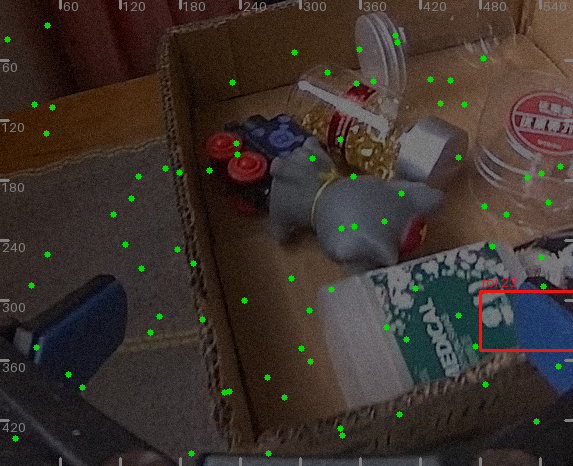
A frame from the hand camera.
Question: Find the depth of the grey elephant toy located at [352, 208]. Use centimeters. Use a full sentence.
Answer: The depth at the grey elephant toy located at [352, 208] is 26.9 centimetres.

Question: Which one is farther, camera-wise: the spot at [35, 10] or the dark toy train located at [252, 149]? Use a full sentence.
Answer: Comparing the spot at [35, 10] with the dark toy train located at [252, 149], the object at greater depth is the spot at [35, 10].

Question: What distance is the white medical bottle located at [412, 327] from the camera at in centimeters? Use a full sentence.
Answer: The depth at the white medical bottle located at [412, 327] is 23.8 centimetres.

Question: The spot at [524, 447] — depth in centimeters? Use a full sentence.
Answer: The spot at [524, 447] lies at roughly 6.7 centimetres from the camera.

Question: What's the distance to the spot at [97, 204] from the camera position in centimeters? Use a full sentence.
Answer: The range from the camera to the spot at [97, 204] is 36.3 centimetres.

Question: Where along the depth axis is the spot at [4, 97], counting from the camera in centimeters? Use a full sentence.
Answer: Along the camera's viewing axis, the spot at [4, 97] is 52.5 centimetres out.

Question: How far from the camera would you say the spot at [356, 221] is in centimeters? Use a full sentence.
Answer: Seen from the camera, the spot at [356, 221] lies at a depth of 26.6 centimetres.

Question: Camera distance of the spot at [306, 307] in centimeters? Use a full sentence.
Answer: From the lens, the spot at [306, 307] is about 29.2 centimetres away.

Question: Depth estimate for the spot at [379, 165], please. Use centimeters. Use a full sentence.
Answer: In this image, the depth of the spot at [379, 165] is roughly 31.2 centimetres.

